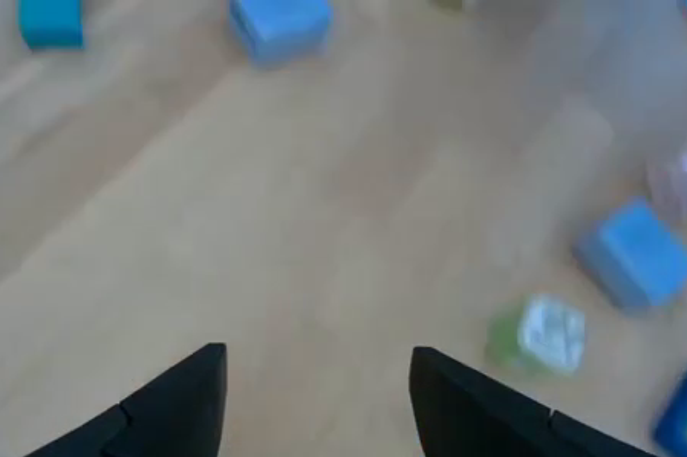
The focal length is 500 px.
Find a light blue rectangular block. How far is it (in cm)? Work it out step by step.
Location: (635, 257)
Opposite edges: (604, 222), (670, 298)
Apparent span = sqrt((670 - 604)^2 + (298 - 222)^2) = 101 px
Actual span ≈ 6.0 cm
Distance = focal length * actual span / apparent span = 500 * 6.0 / 101 = 29.7 cm
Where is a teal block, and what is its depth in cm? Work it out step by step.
Location: (54, 31)
Opposite edges: (19, 24), (81, 24)
Apparent span = 81 - 19 = 62 px
Actual span ≈ 3.6 cm
Distance = focal length * actual span / apparent span = 500 * 3.6 / 62 = 29.0 cm
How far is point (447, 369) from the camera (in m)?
0.090
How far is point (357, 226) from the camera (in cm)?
30.8
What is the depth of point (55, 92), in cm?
30.3
